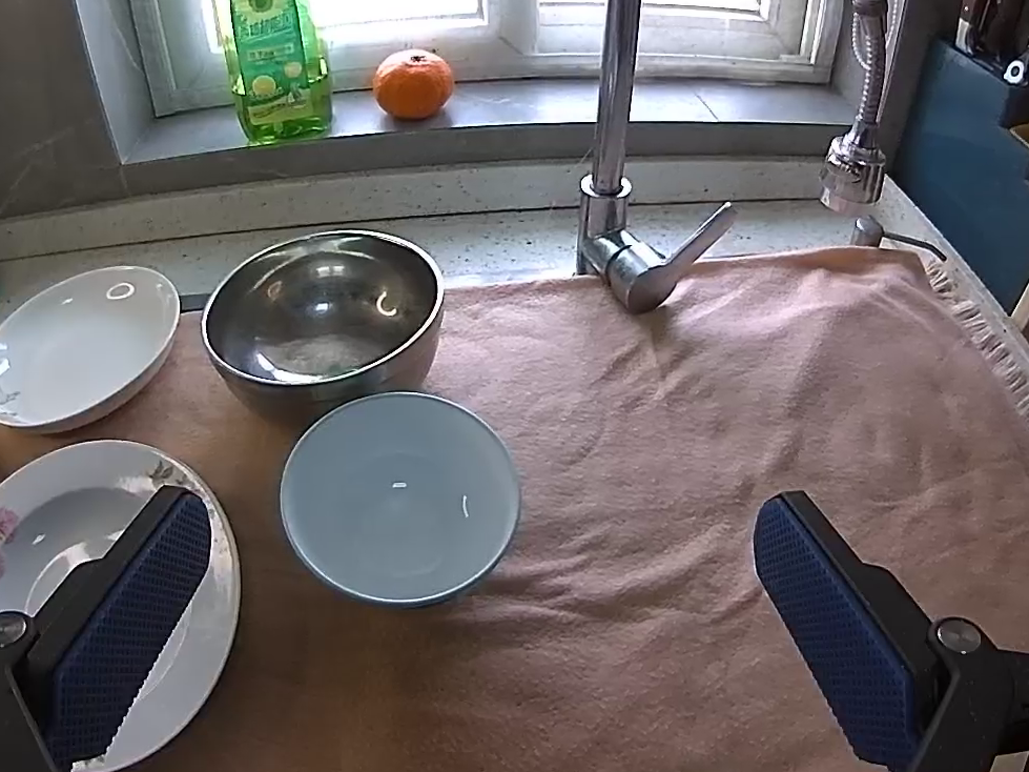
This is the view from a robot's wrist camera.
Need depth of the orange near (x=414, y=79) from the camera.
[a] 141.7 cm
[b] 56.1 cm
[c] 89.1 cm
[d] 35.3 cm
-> b
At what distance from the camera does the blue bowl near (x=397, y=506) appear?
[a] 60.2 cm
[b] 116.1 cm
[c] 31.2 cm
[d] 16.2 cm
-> c
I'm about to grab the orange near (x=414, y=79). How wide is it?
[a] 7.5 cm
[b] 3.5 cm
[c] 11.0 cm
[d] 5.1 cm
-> a
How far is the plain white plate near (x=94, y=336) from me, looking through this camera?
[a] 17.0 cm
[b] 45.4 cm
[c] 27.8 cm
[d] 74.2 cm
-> b
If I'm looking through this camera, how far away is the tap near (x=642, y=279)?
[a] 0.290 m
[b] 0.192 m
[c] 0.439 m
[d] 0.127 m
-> c
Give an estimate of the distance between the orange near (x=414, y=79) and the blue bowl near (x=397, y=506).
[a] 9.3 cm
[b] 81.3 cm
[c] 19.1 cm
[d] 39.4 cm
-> d
